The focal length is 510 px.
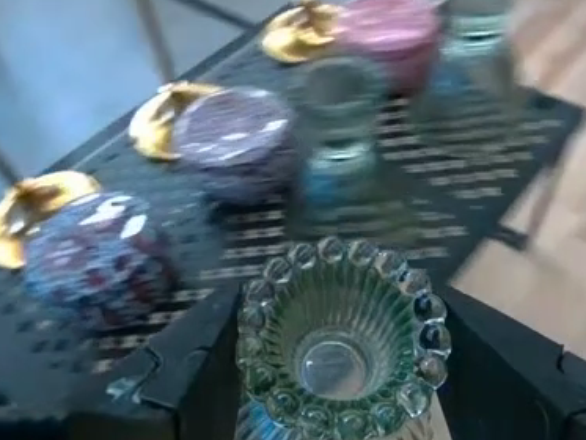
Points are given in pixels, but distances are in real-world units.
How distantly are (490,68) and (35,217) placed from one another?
27.4 centimetres

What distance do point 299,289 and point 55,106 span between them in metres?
2.316

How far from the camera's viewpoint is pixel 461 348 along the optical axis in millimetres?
86

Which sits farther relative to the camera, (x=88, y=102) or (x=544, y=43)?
(x=88, y=102)

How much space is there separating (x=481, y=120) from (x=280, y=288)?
0.219 metres

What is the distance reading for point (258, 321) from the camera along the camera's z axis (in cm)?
10.0

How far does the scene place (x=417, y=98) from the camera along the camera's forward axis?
1.045ft

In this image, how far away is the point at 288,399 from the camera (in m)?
0.097

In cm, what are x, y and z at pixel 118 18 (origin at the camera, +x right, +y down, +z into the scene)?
(-87.5, -101.2, 255.8)

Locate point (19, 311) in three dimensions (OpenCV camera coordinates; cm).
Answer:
(-14.7, 5.0, 27.1)

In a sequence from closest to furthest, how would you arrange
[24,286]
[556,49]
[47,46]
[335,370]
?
[335,370], [24,286], [556,49], [47,46]

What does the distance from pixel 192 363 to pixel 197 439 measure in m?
0.010

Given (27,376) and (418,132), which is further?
(418,132)

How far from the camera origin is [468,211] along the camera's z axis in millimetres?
271

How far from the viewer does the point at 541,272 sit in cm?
39.7

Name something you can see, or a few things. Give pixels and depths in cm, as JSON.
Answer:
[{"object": "sixth", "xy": [333, 359], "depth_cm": 10.8}]

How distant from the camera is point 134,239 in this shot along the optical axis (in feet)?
0.860

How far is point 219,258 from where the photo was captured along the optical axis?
275 mm
